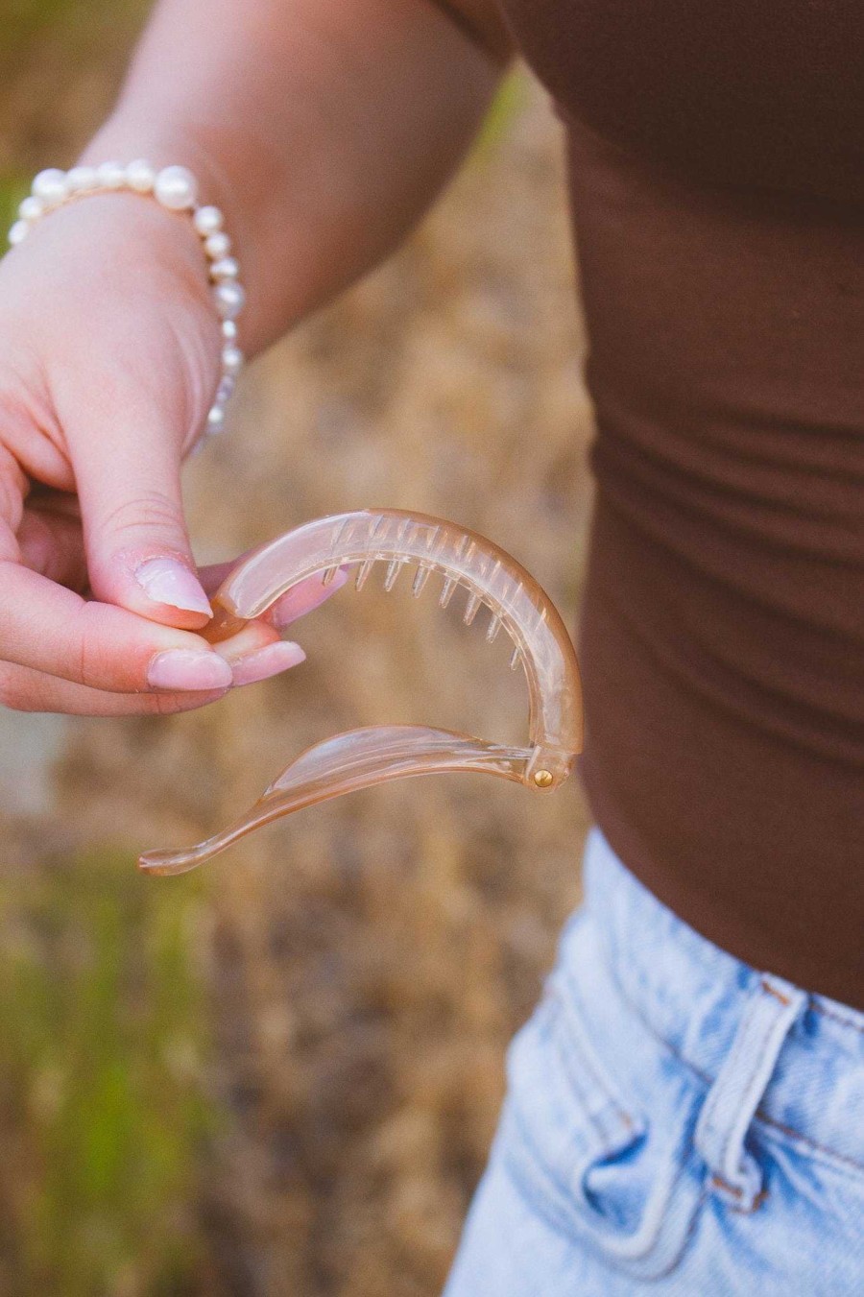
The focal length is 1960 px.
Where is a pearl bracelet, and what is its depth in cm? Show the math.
Location: (170, 199)
Edge pixels: (82, 167), (243, 362)
Size in the image = √((243 − 82)² + (362 − 167)²) = 253 px
Physical size ≈ 6.4 cm
Depth = focal length × physical size ÷ size in the image = 1960 × 6.4 ÷ 253 = 49.6 cm
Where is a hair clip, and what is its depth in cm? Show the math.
Location: (403, 742)
Edge pixels: (139, 859), (556, 610)
Size in the image = √((556 − 139)² + (859 − 610)²) = 486 px
Physical size ≈ 11.4 cm
Depth = focal length × physical size ÷ size in the image = 1960 × 11.4 ÷ 486 = 46.0 cm
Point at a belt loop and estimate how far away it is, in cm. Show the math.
Location: (746, 1090)
Edge pixels: (720, 1193), (775, 978)
Size in the image = √((775 − 720)² + (1193 − 978)²) = 222 px
Physical size ≈ 5.3 cm
Depth = focal length × physical size ÷ size in the image = 1960 × 5.3 ÷ 222 = 46.8 cm
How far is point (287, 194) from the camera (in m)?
0.541
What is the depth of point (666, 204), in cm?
47.7
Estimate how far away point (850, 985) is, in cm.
46.3
